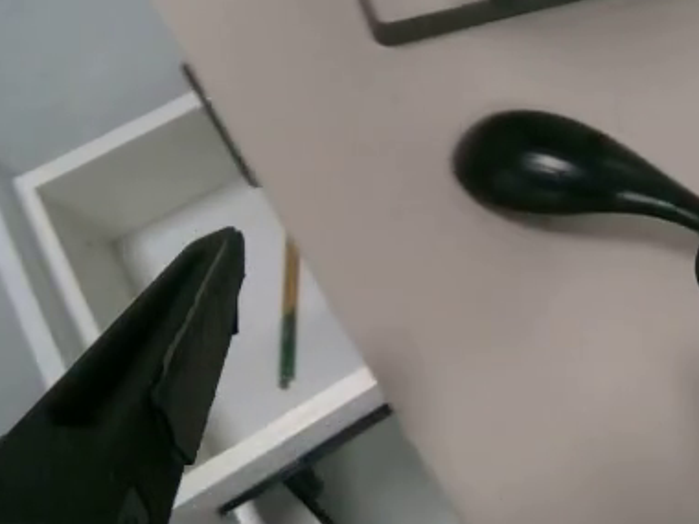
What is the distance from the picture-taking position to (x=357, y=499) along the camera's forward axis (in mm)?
858

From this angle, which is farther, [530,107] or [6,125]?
[6,125]

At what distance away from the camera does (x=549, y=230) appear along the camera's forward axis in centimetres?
18.0

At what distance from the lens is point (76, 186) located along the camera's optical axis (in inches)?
22.50

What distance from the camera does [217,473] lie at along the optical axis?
474mm

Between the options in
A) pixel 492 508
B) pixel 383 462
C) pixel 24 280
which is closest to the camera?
pixel 492 508

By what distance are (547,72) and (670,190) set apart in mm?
58

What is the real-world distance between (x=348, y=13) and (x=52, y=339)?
1.221 feet

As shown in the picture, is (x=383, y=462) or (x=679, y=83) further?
(x=383, y=462)

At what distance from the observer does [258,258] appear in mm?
635

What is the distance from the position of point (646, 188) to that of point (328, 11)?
126 millimetres

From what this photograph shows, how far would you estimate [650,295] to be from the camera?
0.550 feet

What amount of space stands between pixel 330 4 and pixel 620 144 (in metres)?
0.113

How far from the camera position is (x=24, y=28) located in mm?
1211

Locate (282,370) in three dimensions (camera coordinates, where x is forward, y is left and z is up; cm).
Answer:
(59.7, 6.3, -10.6)

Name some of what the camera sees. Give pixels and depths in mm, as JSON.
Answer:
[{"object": "black spoon", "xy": [552, 166], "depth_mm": 178}]

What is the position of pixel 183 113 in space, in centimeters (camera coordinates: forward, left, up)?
(55.6, 14.5, 13.3)

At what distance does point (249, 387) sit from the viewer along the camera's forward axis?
23.68 inches
